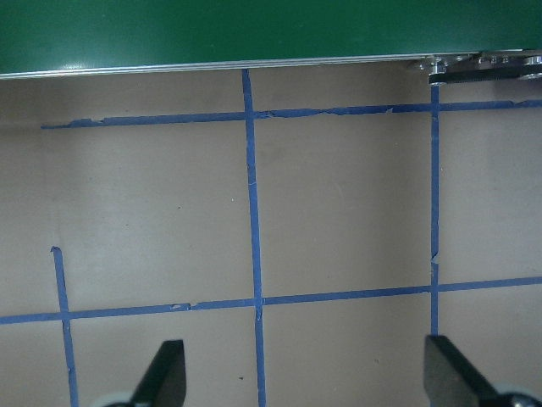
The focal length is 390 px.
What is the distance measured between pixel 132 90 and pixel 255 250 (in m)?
0.25

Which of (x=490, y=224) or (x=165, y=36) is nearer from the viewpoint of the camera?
(x=165, y=36)

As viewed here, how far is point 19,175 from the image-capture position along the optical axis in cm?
47.6

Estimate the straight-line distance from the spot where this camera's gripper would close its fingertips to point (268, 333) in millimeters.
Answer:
380

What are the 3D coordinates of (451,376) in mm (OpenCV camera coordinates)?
(56, 54, 123)

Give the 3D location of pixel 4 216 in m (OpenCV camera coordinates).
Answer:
(-0.328, 0.016, 0.480)

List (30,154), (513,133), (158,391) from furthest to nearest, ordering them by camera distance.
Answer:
1. (513,133)
2. (30,154)
3. (158,391)

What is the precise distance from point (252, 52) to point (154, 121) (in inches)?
6.04

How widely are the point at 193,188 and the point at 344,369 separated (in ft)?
1.04

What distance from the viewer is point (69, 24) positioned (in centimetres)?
39.6

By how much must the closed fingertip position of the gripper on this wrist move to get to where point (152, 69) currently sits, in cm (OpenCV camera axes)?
(-13.7, -19.6, 24.7)

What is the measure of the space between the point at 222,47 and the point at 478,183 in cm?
36.9

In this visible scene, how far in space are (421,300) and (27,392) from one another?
53.2 cm

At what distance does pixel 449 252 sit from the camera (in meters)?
0.53

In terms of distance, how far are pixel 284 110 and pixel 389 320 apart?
31.2 cm

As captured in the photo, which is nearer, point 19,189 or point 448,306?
point 19,189

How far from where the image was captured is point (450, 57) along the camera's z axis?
43.1cm

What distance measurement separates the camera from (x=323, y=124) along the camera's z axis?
0.50 metres

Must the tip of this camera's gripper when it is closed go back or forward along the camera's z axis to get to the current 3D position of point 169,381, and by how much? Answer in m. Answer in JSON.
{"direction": "back", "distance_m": 0.035}

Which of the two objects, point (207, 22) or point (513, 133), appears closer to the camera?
point (207, 22)

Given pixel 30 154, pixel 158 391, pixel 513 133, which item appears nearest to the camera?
pixel 158 391

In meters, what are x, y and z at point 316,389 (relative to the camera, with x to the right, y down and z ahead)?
(0.059, 0.253, 0.536)

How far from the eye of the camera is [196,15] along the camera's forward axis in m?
0.40

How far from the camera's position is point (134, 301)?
1.655ft

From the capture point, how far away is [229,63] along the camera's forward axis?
409 millimetres

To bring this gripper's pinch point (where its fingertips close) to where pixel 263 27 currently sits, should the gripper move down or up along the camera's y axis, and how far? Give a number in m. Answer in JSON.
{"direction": "up", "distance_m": 0.240}

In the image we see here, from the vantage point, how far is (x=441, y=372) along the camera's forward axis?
13.0 centimetres
